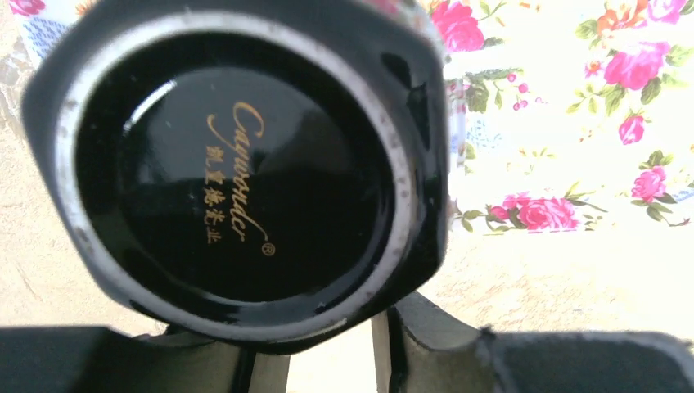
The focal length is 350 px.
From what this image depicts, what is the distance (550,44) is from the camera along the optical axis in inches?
5.69

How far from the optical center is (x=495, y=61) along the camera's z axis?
0.482ft

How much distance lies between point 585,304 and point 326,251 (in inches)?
7.96

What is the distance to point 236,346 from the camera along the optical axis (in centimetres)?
6.7

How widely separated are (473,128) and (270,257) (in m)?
0.124

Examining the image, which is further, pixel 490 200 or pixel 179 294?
pixel 490 200

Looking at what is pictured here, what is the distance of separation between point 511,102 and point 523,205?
5.1 cm

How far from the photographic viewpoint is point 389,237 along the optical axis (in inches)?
2.46

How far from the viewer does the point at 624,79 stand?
0.492 ft

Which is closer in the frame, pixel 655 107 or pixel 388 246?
pixel 388 246

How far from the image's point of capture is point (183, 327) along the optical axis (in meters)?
0.063

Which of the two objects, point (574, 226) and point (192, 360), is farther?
point (574, 226)

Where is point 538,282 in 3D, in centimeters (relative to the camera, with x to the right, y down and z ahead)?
(10.4, 4.6, 19.5)

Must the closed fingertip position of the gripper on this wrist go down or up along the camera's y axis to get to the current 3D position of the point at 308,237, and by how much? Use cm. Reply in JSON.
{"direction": "up", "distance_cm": 1.7}

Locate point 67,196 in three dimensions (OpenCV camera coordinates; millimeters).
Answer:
(-47, -1, 57)

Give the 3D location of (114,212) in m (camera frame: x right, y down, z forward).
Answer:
(-0.042, 0.002, 0.061)

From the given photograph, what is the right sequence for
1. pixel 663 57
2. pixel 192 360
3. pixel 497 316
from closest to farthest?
pixel 192 360 → pixel 663 57 → pixel 497 316

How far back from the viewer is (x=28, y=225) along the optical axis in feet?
0.600

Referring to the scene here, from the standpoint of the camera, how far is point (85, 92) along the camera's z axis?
52 millimetres

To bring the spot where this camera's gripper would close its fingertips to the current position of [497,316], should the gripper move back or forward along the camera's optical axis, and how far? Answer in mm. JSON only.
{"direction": "forward", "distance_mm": 57}

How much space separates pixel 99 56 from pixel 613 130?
0.190 m

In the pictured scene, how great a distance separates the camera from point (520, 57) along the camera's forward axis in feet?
0.480

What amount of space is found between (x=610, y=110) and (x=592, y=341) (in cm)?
16.2

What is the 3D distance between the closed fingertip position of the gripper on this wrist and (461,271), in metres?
0.082

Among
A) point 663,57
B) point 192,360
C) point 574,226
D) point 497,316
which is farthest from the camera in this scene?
point 497,316

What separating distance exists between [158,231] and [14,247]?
195 millimetres

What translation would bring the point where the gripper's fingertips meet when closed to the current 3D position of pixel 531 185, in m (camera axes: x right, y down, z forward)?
(0.095, -0.031, 0.021)
